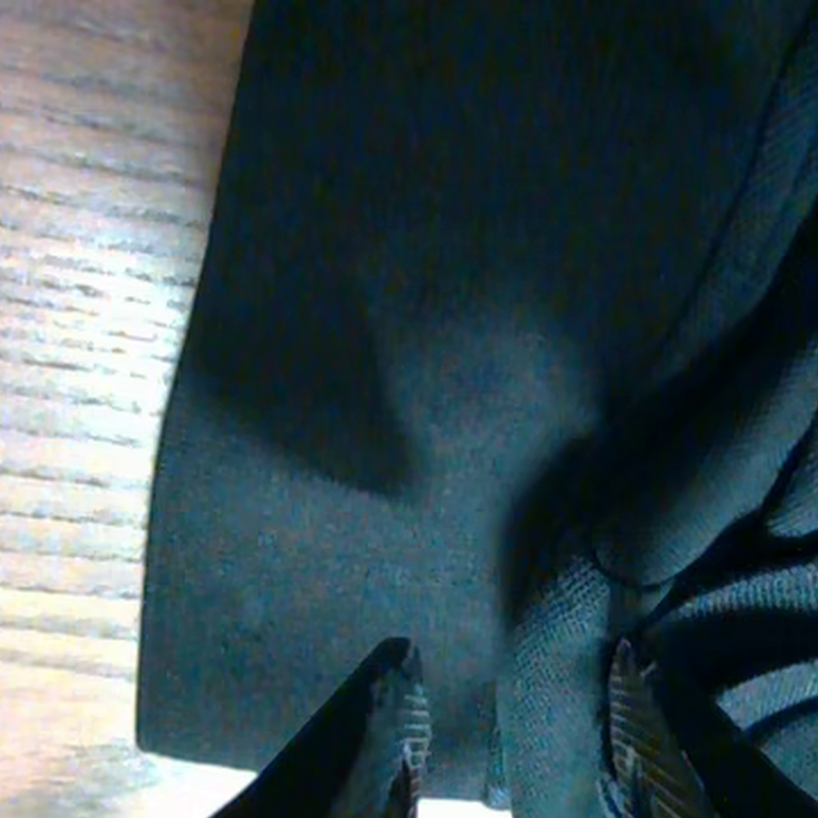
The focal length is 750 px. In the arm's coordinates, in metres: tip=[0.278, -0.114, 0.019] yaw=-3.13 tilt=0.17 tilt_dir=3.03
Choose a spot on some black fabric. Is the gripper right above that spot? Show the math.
Black fabric: at (720, 305)
Spot straight below the gripper: (486, 547)
Offset right in the picture ≈ 0.031 m
Offset up in the picture ≈ 0.042 m
Picture right, in the arm's axes = (cos(yaw), sin(yaw)) = (cos(-3.13), sin(-3.13)) = (-1.000, -0.012)
Picture up, in the arm's axes = (-sin(yaw), cos(yaw)) = (0.012, -1.000)
Move = offset right * picture right + offset up * picture up = 0.031 * (-1.000, -0.012) + 0.042 * (0.012, -1.000) = (-0.030, -0.042) m
New position = tip + move = (0.278, -0.114) + (-0.030, -0.042) = (0.248, -0.156) m
Length of the move = sqrt((-0.030)^2 + (-0.042)^2) = 0.052 m
Lined up (within 0.02 m)? 0.052 >= 0.02, so no
